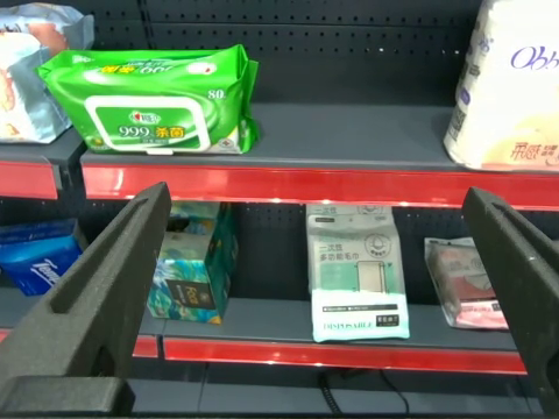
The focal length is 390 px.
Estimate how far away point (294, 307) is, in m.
0.74
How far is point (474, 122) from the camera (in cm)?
39.4
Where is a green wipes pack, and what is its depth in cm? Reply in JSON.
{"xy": [157, 103], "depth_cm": 36.5}
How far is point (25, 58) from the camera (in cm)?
38.4
